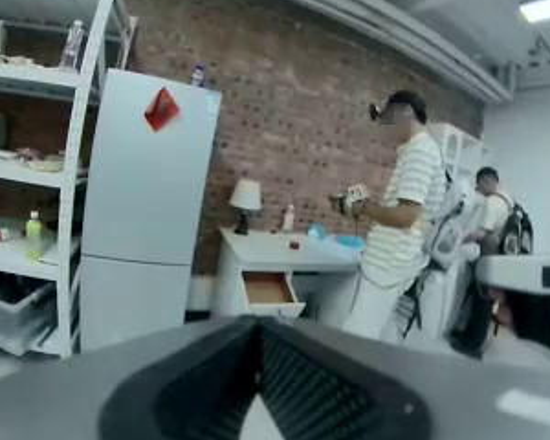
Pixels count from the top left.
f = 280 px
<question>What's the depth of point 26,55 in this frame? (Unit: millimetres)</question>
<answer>roughly 1166 mm</answer>
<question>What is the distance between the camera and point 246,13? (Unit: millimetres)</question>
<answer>roughly 1670 mm</answer>
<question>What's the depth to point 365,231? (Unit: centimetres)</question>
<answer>roughly 260.8 cm</answer>
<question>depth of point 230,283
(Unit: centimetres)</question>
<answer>roughly 163.5 cm</answer>
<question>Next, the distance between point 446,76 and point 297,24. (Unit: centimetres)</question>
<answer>roughly 187.0 cm</answer>
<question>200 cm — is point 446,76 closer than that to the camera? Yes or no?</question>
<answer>no</answer>
